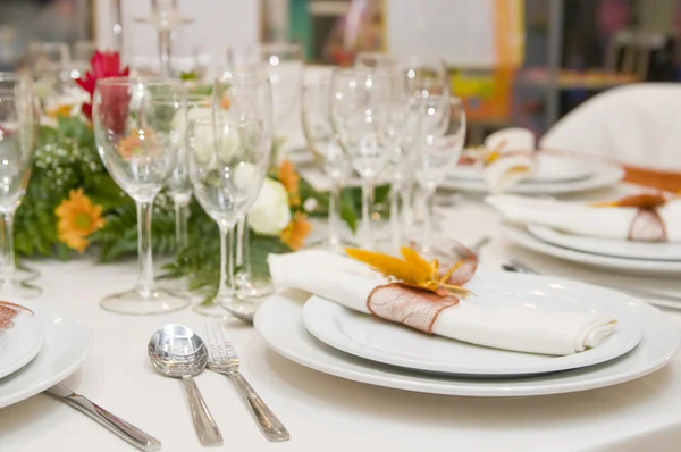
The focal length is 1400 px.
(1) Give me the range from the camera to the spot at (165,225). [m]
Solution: Maybe 1.311m.
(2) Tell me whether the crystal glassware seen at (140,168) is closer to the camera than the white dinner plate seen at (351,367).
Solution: No.
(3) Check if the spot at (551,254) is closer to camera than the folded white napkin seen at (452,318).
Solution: No.
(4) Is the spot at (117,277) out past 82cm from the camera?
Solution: Yes.
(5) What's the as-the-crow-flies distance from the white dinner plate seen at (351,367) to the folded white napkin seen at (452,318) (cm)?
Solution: Just about 9.2cm.
